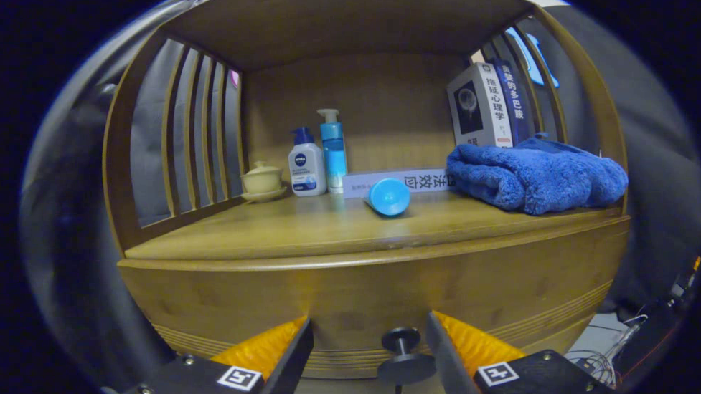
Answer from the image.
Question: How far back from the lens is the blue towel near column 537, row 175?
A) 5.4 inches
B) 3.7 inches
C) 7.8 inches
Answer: A

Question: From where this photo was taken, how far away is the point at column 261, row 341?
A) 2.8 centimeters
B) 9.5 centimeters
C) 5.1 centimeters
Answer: B

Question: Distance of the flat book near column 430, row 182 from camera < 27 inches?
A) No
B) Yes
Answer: B

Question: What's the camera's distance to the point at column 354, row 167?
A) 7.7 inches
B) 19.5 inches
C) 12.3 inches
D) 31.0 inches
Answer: B

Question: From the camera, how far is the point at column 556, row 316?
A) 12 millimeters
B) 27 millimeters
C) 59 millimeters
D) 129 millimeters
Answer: D

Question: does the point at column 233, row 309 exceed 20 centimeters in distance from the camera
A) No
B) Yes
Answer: A

